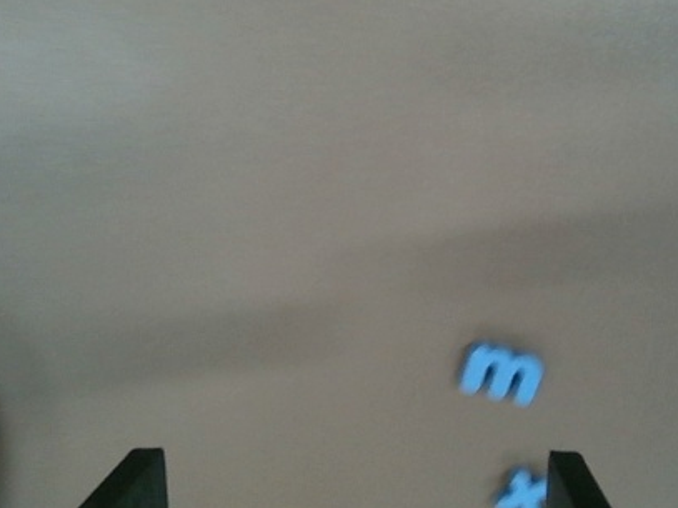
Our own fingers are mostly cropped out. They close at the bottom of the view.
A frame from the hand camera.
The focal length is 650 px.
Should the jaws be shifted right to match up with the blue cross-shaped letter seen at <522, 498>?
yes

In the wrist cam view, is the blue cross-shaped letter seen at <522, 498> up or down from where the gripper points, and by how much? Measure in centimetres. Tell me briefly.
8 centimetres down in the wrist view.

